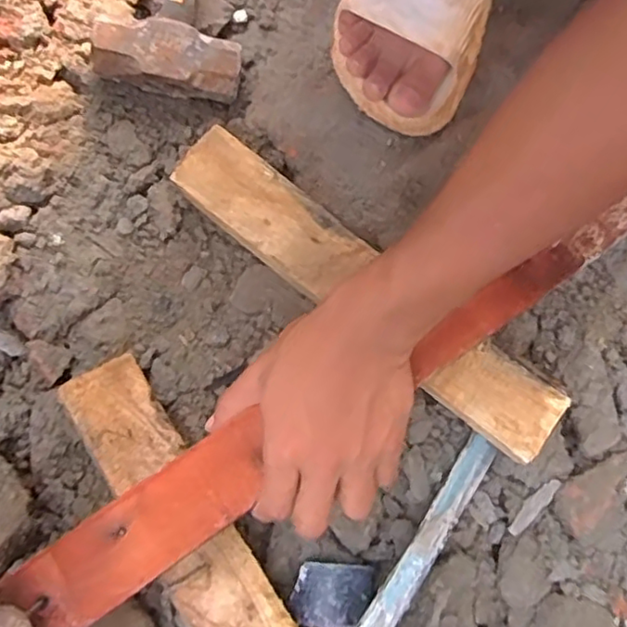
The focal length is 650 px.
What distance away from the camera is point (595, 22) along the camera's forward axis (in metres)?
0.264

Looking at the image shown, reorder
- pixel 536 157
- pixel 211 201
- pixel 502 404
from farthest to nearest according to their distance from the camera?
pixel 211 201 → pixel 502 404 → pixel 536 157

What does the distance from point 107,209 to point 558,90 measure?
1.189 ft

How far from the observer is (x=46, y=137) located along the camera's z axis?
50.9 centimetres

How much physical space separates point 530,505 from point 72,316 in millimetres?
368

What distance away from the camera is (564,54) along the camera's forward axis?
0.276 metres

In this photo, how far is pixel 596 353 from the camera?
474 mm

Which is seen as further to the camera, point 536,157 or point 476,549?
point 476,549

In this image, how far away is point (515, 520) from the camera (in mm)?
462

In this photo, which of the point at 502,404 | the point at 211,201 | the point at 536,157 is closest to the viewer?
the point at 536,157

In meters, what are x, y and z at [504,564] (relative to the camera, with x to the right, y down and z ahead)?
(0.134, 0.175, 0.455)

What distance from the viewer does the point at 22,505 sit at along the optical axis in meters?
0.450

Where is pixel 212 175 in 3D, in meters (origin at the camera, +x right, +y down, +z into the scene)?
(-0.074, -0.103, 0.480)

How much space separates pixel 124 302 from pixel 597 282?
371 millimetres

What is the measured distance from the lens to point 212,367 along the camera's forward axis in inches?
20.11

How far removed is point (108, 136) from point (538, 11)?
385mm

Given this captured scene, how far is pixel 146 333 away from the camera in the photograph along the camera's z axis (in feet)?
1.699

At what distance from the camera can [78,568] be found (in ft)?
1.284

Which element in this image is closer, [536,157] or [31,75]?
[536,157]

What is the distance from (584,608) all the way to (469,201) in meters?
0.323

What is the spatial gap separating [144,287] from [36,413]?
0.120 meters

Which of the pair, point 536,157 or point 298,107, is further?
point 298,107

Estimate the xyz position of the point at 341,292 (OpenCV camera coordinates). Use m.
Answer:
(0.016, -0.013, 0.368)
